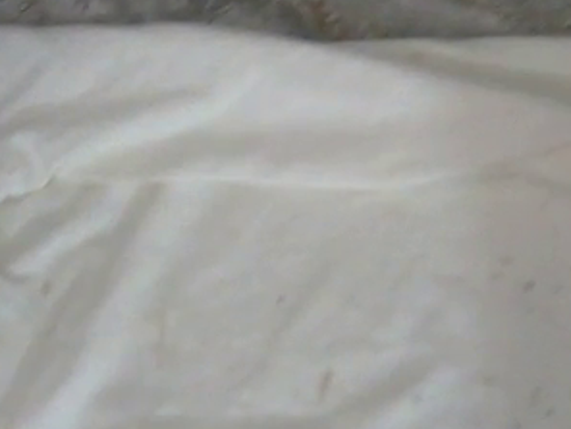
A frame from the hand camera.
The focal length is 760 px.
<question>Which of the white cloth at (390,315) and the point at (170,321) is the camera farther from?</question>
<answer>the point at (170,321)</answer>
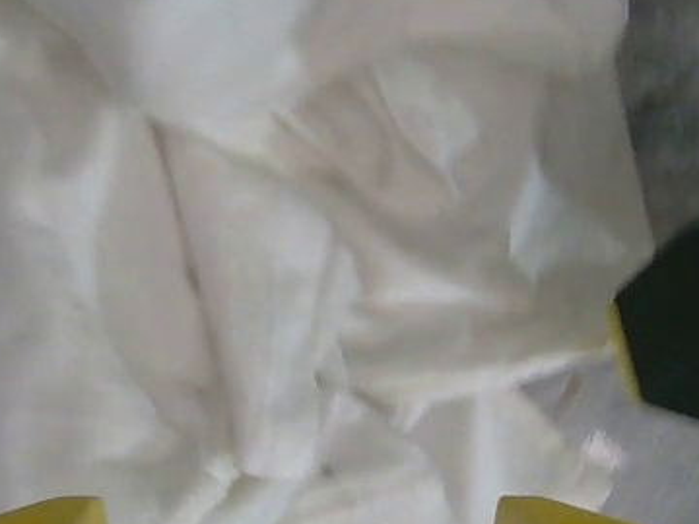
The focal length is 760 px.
<question>Which of the rumpled cloth at (280,233) and the point at (645,101) is the camera farther from?</question>
<answer>the point at (645,101)</answer>
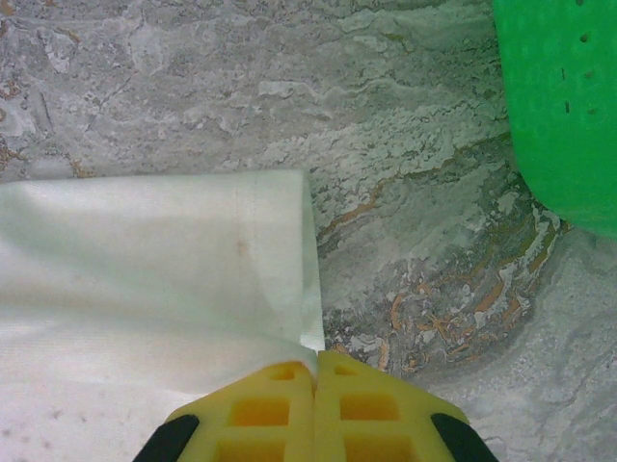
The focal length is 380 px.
<question>Which of the point at (340,55) and the green basket at (564,106) is the camera farther from?</question>
<answer>the point at (340,55)</answer>
